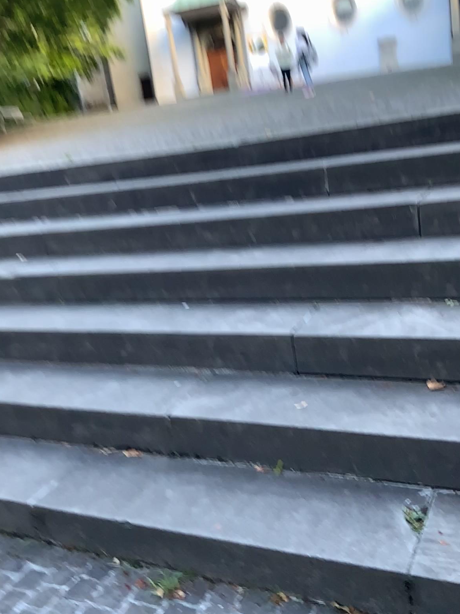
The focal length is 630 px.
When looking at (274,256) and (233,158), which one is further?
(233,158)

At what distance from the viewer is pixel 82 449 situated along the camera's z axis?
2.18 meters

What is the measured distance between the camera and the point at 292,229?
8.67 ft

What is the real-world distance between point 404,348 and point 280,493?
592 millimetres

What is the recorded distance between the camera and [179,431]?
2.03m

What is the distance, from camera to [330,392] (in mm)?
1947

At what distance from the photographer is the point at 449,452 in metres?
1.64

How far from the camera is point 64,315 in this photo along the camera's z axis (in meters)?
2.65

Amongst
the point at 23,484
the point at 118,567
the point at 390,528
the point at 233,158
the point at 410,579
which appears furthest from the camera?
the point at 233,158

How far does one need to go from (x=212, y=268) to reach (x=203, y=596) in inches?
52.2

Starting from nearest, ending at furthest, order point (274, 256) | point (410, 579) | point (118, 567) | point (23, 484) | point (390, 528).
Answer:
point (410, 579) < point (390, 528) < point (118, 567) < point (23, 484) < point (274, 256)

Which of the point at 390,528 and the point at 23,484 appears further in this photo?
the point at 23,484

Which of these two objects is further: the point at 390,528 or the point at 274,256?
the point at 274,256

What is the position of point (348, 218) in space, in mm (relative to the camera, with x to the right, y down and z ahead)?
(491, -367, 2580)

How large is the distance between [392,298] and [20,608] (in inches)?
57.5

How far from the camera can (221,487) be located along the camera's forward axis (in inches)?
71.5

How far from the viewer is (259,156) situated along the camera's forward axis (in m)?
3.21

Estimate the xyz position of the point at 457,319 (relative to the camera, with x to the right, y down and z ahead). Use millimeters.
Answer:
(702, 36, 1930)

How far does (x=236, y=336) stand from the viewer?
7.34 ft

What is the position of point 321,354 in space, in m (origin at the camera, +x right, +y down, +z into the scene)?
(0.30, 0.16, 2.09)

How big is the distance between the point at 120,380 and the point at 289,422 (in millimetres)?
724

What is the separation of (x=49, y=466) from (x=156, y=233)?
4.13 feet

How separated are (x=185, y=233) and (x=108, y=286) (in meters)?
0.43
